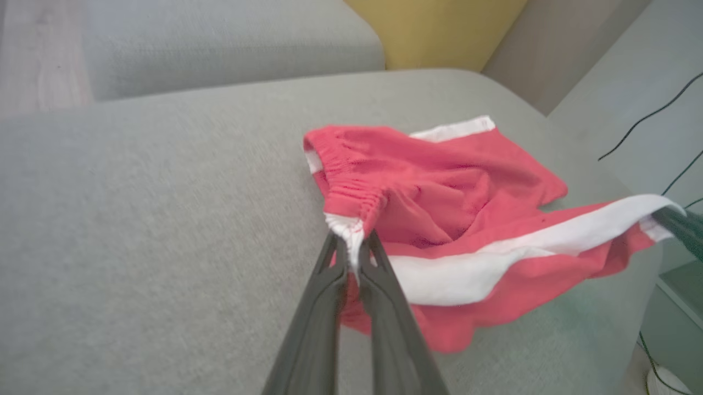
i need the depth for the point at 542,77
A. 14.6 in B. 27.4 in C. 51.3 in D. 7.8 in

B. 27.4 in

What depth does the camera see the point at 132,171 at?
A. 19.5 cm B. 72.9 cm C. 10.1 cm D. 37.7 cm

A. 19.5 cm

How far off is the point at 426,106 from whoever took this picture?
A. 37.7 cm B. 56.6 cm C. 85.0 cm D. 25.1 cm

A. 37.7 cm

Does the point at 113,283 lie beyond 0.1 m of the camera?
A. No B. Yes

B. Yes

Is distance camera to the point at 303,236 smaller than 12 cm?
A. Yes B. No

B. No

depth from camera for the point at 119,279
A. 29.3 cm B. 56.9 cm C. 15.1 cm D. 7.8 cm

C. 15.1 cm

